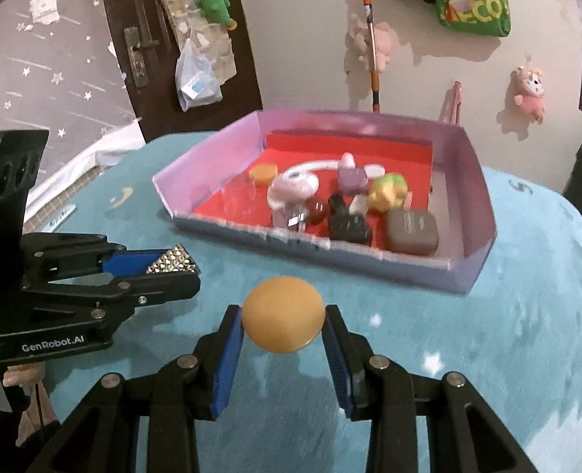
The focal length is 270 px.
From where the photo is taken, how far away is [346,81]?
1.131 meters

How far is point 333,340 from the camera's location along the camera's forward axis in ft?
0.298

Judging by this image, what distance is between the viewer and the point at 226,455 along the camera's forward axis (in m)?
0.116

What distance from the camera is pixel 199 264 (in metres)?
0.245

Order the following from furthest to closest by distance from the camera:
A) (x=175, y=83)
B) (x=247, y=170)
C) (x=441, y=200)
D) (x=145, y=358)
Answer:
(x=175, y=83)
(x=247, y=170)
(x=441, y=200)
(x=145, y=358)

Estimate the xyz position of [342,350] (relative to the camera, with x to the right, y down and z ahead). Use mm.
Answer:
(17, 37, 80)

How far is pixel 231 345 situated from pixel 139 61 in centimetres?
106.0

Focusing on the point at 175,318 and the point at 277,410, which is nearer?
the point at 277,410

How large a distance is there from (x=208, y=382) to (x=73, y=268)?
13.9 cm

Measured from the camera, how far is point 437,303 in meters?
0.177

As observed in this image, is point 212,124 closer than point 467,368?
No

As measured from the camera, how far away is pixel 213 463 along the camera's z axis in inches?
4.38

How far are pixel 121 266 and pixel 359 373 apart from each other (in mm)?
158

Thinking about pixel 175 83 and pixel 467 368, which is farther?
pixel 175 83

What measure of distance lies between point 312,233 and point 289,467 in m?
0.198

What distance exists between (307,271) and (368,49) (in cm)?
111.1

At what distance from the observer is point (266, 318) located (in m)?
0.103

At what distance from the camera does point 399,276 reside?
190 millimetres

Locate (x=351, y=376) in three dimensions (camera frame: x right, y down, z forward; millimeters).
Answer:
(18, 40, 68)

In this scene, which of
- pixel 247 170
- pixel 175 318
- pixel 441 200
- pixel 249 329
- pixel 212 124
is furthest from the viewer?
pixel 212 124

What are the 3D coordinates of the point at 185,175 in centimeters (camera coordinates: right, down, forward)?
(-12.6, -7.4, 29.4)

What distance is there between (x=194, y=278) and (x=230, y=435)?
0.104 metres

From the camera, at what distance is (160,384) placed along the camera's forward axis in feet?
0.193
